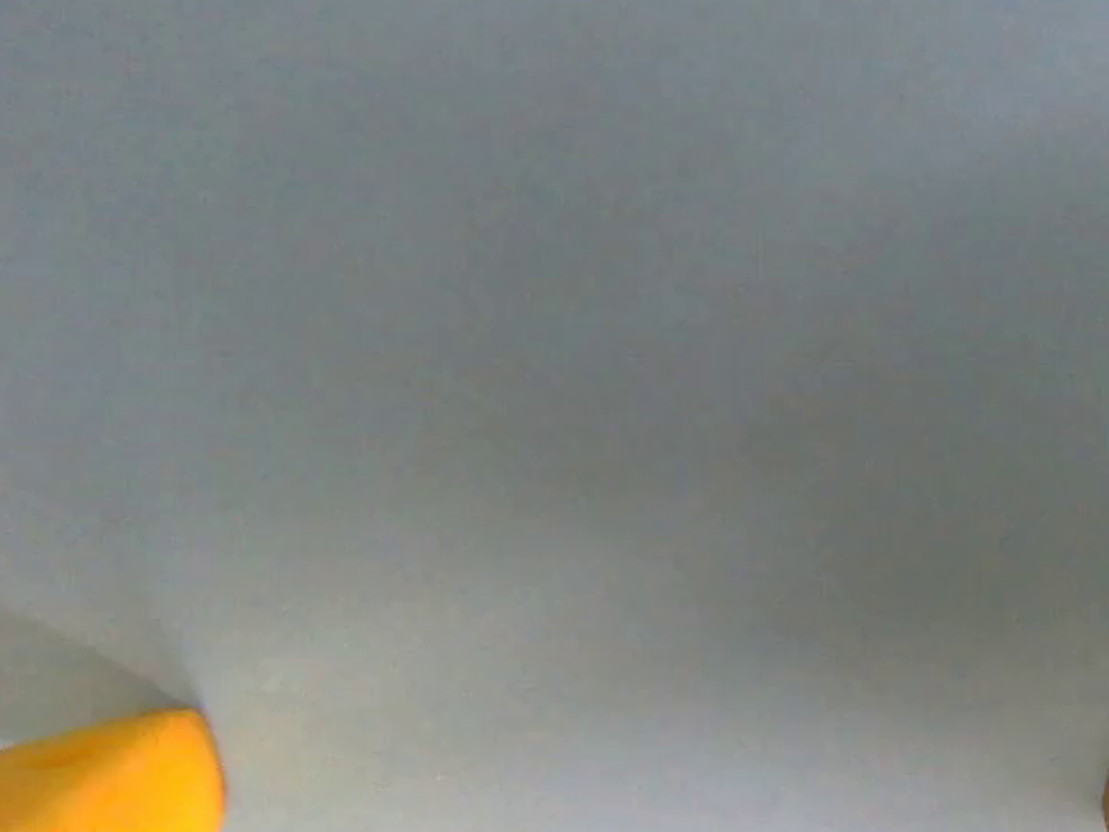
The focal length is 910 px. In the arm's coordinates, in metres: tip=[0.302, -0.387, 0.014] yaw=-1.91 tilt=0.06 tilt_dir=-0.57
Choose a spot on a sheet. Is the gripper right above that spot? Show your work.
Sheet: pixel (674, 333)
Going straight down, the gripper lands at: (666, 760)
Offset right in the image ≈ 0.000 m
Offset up in the image ≈ 0.047 m
Image right, in the arm's axes = (cos(yaw), sin(yaw)) = (cos(-1.91), sin(-1.91)) = (-0.333, -0.943)
Image up, in the arm's axes = (-sin(yaw), cos(yaw)) = (0.943, -0.333)
Move = offset right * image right + offset up * image up = 0.000 * (-0.333, -0.943) + 0.047 * (0.943, -0.333) = (0.044, -0.016) m
Goal = tip + move = (0.302, -0.387) + (0.044, -0.016) = (0.346, -0.403) m
Distance to move = sqrt(0.044^2 + (-0.016)^2) = 0.047 m
Lined up (within 0.02 m)? 0.047 >= 0.02, so no
